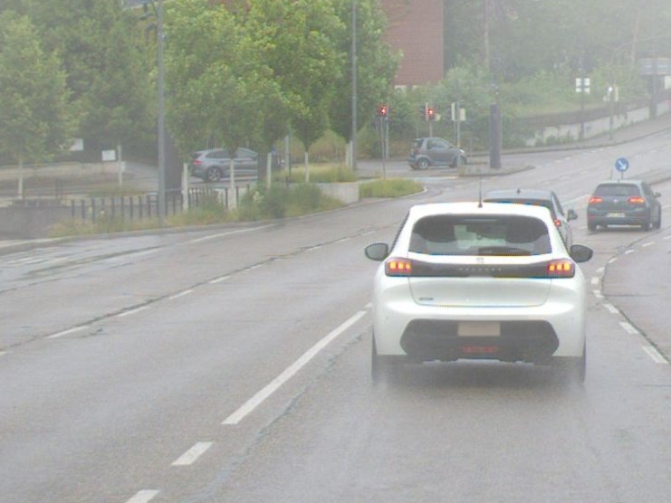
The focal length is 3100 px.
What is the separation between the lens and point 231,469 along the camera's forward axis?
16.8 metres

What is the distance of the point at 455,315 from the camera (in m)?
23.4

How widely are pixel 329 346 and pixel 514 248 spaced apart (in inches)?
214

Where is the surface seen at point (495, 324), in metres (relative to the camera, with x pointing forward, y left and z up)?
(23.35, -1.21, -0.54)

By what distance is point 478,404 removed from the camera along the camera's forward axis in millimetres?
21382

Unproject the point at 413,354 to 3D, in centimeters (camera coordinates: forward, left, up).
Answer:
(2341, -59, -77)

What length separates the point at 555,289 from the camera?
2344 centimetres

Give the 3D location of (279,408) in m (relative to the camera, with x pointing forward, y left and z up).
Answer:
(21.25, 0.38, -1.07)

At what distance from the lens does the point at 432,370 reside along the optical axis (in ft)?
77.4

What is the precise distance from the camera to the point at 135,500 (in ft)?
49.7

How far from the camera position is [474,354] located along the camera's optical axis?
949 inches

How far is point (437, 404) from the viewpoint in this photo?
21.2 metres

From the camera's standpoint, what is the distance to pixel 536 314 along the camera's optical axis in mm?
23339
